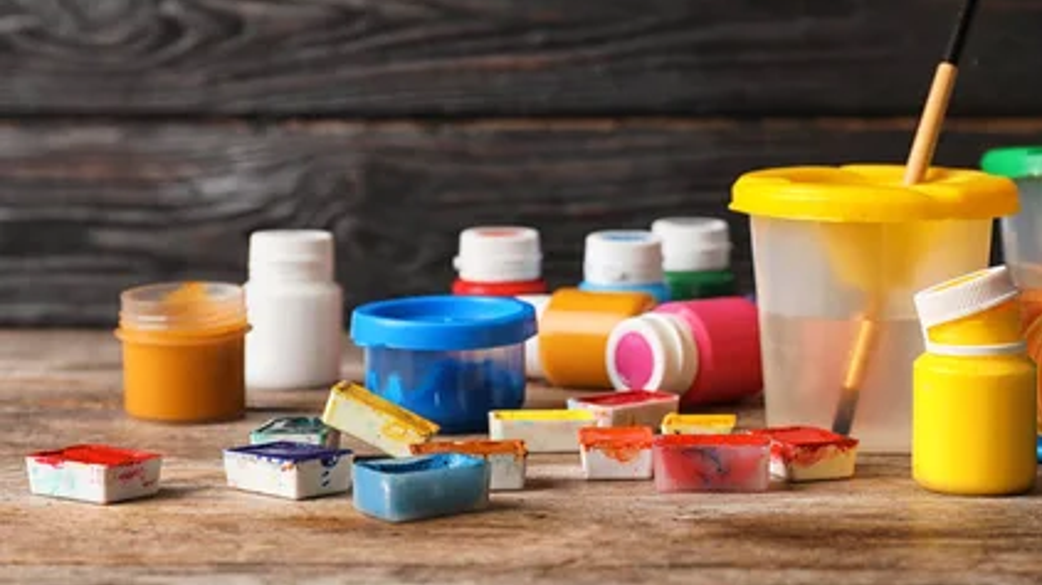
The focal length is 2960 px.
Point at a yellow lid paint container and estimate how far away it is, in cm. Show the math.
Location: (858, 282)
Edges: (798, 423), (902, 166)
Apparent size = √((902 − 798)² + (423 − 166)²) = 277 px
True size ≈ 8.4 cm
Depth = focal length × true size / apparent size = 2960 × 8.4 / 277 = 89.8 cm
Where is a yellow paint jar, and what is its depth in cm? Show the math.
Location: (974, 391)
Edges: (971, 275), (976, 494)
Apparent size = √((976 − 971)² + (494 − 275)²) = 219 px
True size ≈ 6.3 cm
Depth = focal length × true size / apparent size = 2960 × 6.3 / 219 = 85.2 cm
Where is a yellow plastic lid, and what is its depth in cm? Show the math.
Location: (872, 193)
Edges: (732, 193), (1016, 196)
Apparent size = √((1016 − 732)² + (196 − 193)²) = 284 px
True size ≈ 8.6 cm
Depth = focal length × true size / apparent size = 2960 × 8.6 / 284 = 89.6 cm
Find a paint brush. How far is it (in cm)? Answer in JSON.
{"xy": [922, 156], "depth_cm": 92.0}
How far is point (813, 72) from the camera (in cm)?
114.2
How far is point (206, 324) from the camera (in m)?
0.958
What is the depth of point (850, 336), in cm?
90.5
